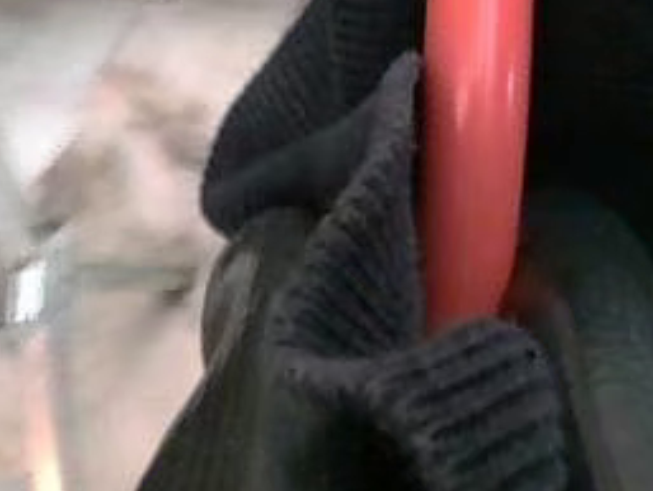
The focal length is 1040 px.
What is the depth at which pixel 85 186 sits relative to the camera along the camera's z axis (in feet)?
3.557

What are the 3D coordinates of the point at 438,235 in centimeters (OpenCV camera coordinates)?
(0.8, -0.1, 7.4)

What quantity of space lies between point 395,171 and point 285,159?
1.05 inches

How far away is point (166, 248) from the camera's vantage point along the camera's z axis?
1025 millimetres

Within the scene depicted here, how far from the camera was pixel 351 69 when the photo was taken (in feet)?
0.290

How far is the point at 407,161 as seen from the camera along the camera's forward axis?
0.232 ft

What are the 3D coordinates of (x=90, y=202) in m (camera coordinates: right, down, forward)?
(-0.244, -0.045, 1.070)

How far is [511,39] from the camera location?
0.241 ft

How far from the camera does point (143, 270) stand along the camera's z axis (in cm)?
98.9

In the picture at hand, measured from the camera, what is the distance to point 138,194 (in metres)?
1.072

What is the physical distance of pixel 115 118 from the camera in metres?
1.149

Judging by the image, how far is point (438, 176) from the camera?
0.073 metres

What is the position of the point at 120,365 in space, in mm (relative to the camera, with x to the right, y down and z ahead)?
(-185, 107, 940)
